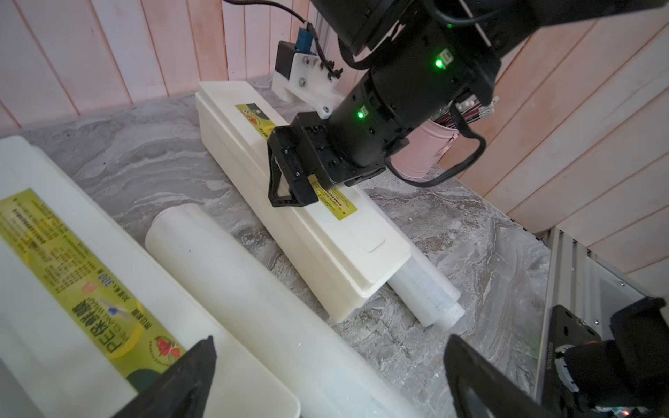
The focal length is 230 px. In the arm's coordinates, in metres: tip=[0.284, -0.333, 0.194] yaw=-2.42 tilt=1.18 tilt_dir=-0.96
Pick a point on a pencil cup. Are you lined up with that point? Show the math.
Pencil cup: at (427, 152)
Where the gripper would land if lowered straight down: (292, 384)
Offset right in the image: about 0.221 m
Offset up in the image: about 0.340 m
Image right, in the arm's axes = (cos(yaw), sin(yaw)) = (cos(-2.42), sin(-2.42)) = (-0.751, -0.661)
Image up, in the arm's axes = (-sin(yaw), cos(yaw)) = (0.661, -0.751)
Move = offset right * image right + offset up * image up = 0.221 * (-0.751, -0.661) + 0.340 * (0.661, -0.751) = (0.059, -0.401) m
Target = tip + move = (0.284, -0.333) + (0.059, -0.401) = (0.343, -0.734) m
Length of the move = sqrt(0.059^2 + (-0.401)^2) = 0.405 m
Lined up (within 0.02 m)? 0.405 >= 0.02, so no
